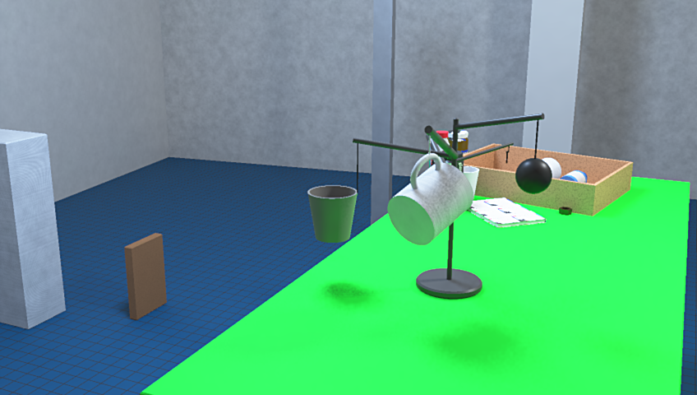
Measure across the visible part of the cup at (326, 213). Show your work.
True span ≈ 7.1 cm
Edge pixels: (311, 213), (353, 213)
Span in pixels = 353 − 311 = 42 px
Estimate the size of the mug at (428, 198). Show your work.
True span ≈ 13.6 cm
Edge pixels: (396, 231), (458, 169)
Span in pixels = √((458 − 396)² + (231 − 169)²) = 88 px
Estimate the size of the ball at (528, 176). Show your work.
True span ≈ 5.4 cm
Edge pixels: (515, 176), (551, 176)
Span in pixels = 551 − 515 = 36 px
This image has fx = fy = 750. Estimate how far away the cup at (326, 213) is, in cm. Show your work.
Depth = focal length × true span / span in pixels = 750 × 7.1 / 42 = 126.8 cm
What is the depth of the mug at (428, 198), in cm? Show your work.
Depth = focal length × true span / span in pixels = 750 × 13.6 / 88 = 115.9 cm
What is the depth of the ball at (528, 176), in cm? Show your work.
Depth = focal length × true span / span in pixels = 750 × 5.4 / 36 = 112.5 cm
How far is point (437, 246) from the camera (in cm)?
154.2
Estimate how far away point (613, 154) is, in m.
4.438
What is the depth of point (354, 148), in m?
4.930
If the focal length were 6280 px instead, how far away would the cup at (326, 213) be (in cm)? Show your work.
Depth = focal length × true span / span in pixels = 6280 × 7.1 / 42 = 1061.6 cm
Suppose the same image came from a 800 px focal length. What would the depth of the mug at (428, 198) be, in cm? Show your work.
Depth = focal length × true span / span in pixels = 800 × 13.6 / 88 = 123.6 cm
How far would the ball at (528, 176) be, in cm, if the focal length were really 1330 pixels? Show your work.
Depth = focal length × true span / span in pixels = 1330 × 5.4 / 36 = 199.5 cm
